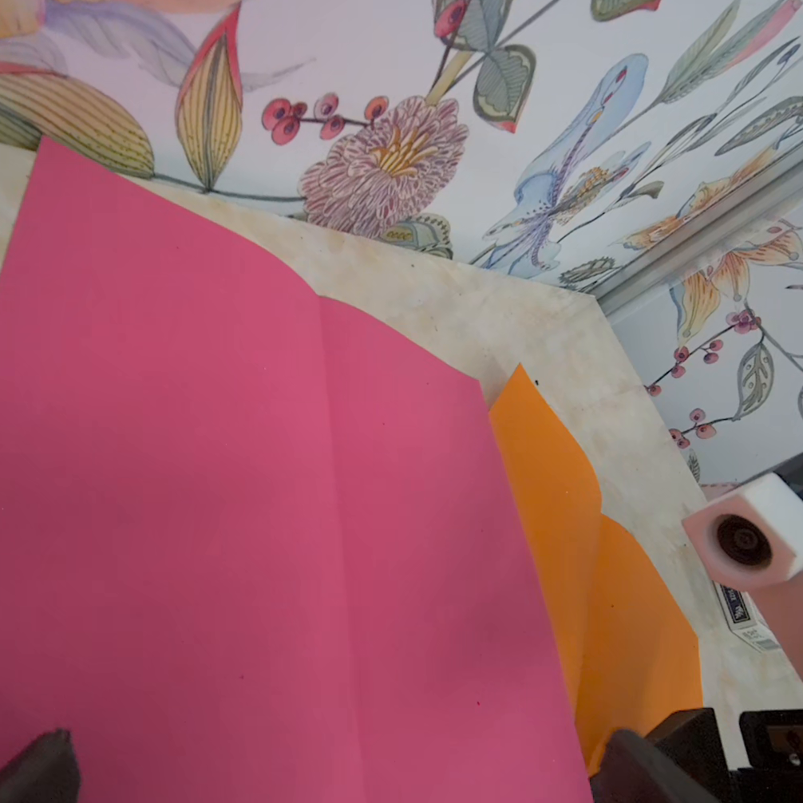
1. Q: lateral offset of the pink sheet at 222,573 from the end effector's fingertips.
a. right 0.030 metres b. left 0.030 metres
b
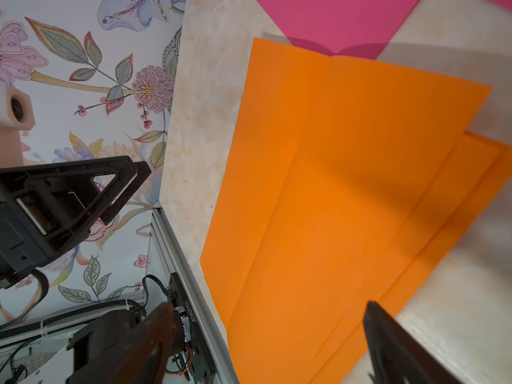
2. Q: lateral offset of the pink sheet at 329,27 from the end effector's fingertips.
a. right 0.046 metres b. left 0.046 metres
a
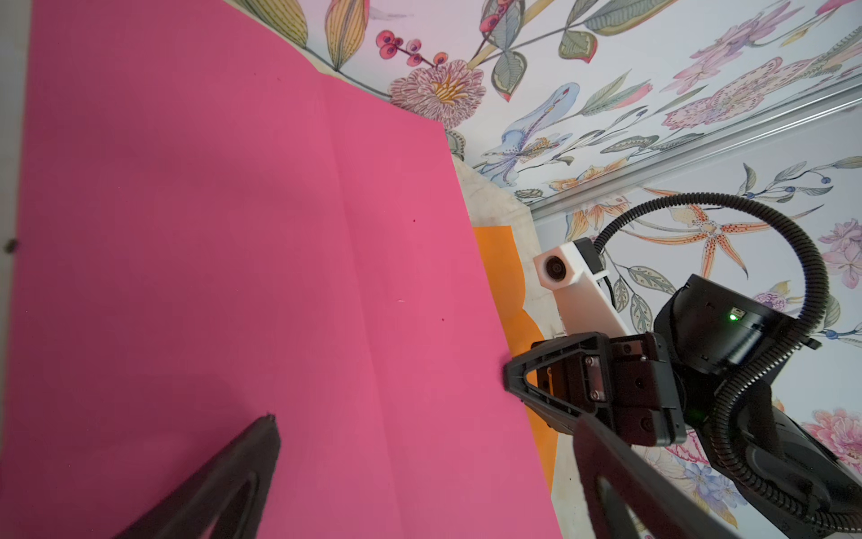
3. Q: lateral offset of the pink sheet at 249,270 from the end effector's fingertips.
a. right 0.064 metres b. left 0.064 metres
b
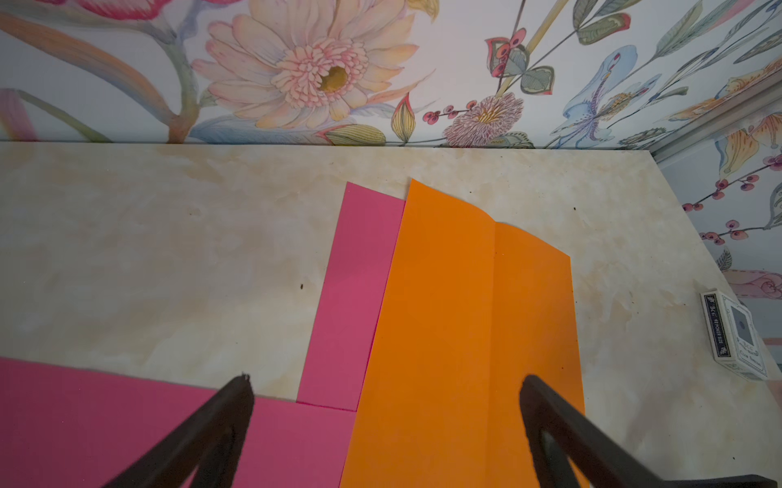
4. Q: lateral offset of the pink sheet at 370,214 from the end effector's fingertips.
left 0.015 metres
